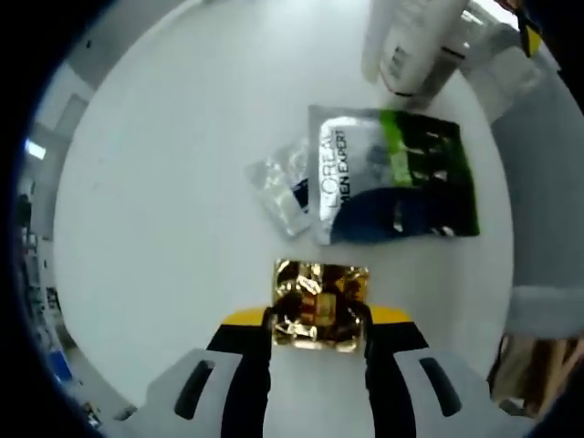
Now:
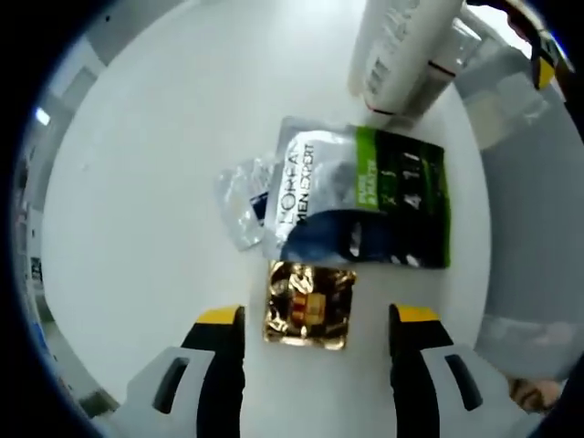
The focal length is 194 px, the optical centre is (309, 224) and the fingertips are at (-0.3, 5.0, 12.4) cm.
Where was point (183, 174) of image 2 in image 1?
[211, 171]
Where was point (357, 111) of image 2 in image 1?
[377, 96]
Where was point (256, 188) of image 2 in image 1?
[294, 176]
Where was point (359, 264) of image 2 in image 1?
[404, 238]
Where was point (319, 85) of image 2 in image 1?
[335, 74]
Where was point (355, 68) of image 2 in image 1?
[369, 56]
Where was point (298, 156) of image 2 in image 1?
[331, 142]
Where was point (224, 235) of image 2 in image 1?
[266, 226]
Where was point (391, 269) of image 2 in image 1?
[433, 240]
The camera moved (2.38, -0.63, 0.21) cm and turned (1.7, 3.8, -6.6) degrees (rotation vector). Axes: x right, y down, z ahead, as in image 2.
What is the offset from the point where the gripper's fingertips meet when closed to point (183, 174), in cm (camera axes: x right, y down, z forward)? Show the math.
Match in image 1: (211, 171)
Lens distortion: too large to triangulate
Depth by eye ≈ 14.3 cm
Right of the camera ≈ -11.3 cm
Down from the camera ≈ -4.5 cm
Offset = (right, down, depth) − fingertips = (-11.3, -4.5, 14.3) − (-0.3, 5.0, 12.4) = (-11.0, -9.5, 1.9) cm
Would closing now pinch that exact spot? no
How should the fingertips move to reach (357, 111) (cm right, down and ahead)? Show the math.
Match in image 1: (377, 96)
Lens distortion: too large to triangulate
Depth by eye ≈ 15.6 cm
Right of the camera ≈ 4.4 cm
Down from the camera ≈ -10.6 cm
Offset = (right, down, depth) − fingertips = (4.4, -10.6, 15.6) − (-0.3, 5.0, 12.4) = (4.7, -15.6, 3.2) cm
Would closing now pinch that exact spot? no
